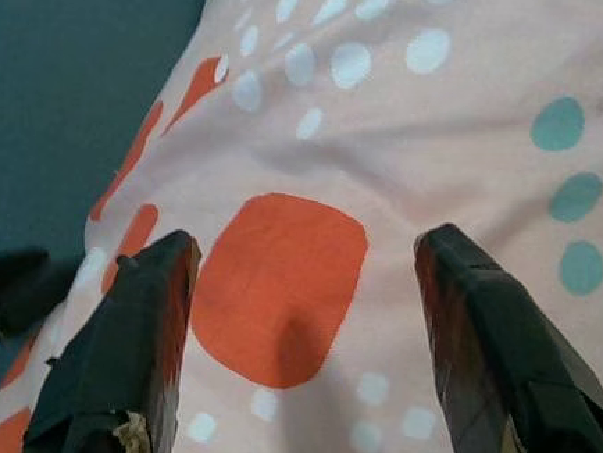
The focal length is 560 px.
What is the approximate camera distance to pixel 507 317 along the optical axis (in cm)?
7.9

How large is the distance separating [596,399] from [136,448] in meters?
0.06

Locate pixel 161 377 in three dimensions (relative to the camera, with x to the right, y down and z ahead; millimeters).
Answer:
(-19, 21, 78)

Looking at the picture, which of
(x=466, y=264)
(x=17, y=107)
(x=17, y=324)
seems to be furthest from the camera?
(x=17, y=107)

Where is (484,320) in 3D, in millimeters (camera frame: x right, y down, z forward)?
(25, 13, 80)

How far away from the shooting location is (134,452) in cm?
6.7

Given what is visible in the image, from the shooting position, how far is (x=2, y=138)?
0.53 m

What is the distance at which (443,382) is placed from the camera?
102 mm

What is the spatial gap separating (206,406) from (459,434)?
0.14 meters

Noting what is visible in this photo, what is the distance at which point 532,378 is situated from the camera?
7.1 centimetres

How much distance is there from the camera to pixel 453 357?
0.09 meters

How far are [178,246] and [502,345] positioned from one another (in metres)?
0.05

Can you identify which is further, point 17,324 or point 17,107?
point 17,107

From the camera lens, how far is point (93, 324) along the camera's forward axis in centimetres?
7.7

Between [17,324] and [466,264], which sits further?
[17,324]

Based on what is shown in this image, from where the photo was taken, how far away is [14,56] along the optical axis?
575 millimetres

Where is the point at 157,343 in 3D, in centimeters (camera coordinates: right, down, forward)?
(-1.9, 1.6, 7.6)

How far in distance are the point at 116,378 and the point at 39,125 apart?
1.856 ft

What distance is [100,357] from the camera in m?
0.07

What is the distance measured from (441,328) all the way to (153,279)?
0.05 m

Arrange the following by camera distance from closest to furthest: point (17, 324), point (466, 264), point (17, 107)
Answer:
point (466, 264) < point (17, 324) < point (17, 107)
